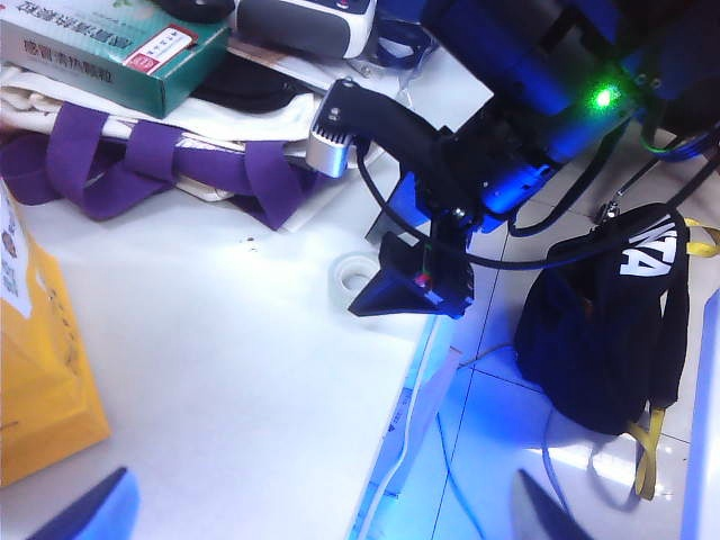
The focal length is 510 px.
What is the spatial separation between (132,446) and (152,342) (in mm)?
70

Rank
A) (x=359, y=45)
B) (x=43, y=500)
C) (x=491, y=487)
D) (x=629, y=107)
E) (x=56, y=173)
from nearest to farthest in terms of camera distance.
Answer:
(x=629, y=107), (x=43, y=500), (x=56, y=173), (x=359, y=45), (x=491, y=487)

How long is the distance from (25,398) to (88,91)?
254 millimetres

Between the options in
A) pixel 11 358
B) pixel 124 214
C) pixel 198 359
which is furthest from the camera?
pixel 124 214

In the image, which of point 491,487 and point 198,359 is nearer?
point 198,359

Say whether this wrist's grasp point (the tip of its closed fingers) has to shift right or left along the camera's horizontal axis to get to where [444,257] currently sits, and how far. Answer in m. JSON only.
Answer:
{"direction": "right", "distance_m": 0.050}

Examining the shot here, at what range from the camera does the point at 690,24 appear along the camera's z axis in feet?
0.68

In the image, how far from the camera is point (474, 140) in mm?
277

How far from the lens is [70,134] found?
377mm

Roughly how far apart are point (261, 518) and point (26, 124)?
1.090ft

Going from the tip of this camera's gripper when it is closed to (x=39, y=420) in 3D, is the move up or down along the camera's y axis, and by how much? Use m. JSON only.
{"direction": "down", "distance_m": 0.038}

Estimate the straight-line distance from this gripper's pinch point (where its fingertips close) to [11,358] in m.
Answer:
0.19

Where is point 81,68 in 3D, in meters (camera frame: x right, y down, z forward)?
(-0.213, -0.151, 0.379)

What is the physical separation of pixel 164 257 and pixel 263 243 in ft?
0.25

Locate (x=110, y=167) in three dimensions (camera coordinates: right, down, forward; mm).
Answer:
(-195, -79, 387)

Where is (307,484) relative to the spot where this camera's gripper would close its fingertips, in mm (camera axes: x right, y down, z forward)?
(-27, 88, 208)

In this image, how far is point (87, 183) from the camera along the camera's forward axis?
38.2 cm

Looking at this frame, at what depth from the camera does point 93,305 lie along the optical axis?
364 millimetres

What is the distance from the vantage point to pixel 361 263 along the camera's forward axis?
1.313 ft

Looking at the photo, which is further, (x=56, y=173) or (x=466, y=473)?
(x=466, y=473)

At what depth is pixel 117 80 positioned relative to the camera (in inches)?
14.92

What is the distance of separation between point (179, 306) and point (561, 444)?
1.01 meters

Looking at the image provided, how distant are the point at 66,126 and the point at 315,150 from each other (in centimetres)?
21.1

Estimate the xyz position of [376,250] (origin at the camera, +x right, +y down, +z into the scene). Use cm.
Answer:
(0.5, -1.7, 41.3)

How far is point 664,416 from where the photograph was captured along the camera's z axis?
1203mm

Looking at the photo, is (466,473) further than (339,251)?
Yes

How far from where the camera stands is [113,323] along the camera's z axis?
0.36 meters
